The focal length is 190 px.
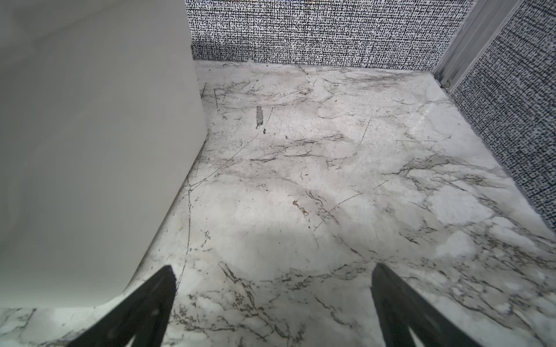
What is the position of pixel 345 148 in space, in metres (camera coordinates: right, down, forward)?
(0.092, -0.020, 0.238)

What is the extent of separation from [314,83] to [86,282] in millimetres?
339

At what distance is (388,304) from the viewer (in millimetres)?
82

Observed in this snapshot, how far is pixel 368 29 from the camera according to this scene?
35.3 cm

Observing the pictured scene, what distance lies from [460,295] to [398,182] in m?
0.097

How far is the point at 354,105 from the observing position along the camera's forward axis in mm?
290

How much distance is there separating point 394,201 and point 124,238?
9.27 inches

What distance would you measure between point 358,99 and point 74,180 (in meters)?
0.324

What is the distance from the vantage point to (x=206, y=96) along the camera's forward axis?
0.991ft

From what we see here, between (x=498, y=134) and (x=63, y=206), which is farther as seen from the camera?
(x=498, y=134)

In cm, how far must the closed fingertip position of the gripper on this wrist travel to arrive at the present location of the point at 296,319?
7.3

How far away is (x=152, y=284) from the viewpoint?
0.080 m

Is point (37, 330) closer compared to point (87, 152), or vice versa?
point (87, 152)

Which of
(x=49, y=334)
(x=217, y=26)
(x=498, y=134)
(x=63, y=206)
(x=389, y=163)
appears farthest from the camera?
(x=217, y=26)

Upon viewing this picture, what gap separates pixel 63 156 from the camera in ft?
0.282

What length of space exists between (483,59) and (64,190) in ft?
1.770

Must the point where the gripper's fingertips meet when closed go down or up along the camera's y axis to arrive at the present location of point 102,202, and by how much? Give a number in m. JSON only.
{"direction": "up", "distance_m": 0.031}

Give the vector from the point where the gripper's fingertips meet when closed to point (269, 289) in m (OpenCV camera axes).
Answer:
(0.001, 0.040, 0.057)

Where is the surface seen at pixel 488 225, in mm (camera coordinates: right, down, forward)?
(205, 52, 182)

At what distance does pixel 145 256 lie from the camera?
16.6 centimetres

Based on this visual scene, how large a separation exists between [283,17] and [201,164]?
303mm

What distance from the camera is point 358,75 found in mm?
340

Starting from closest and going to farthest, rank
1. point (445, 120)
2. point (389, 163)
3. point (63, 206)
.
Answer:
point (63, 206) → point (389, 163) → point (445, 120)

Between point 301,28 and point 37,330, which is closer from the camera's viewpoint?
point 37,330

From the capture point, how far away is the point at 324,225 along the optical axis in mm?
182

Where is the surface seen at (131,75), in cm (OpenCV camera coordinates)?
(-8.1, -5.0, 11.4)

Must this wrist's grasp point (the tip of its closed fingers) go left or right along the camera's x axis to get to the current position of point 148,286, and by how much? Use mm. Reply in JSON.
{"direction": "left", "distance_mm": 48}
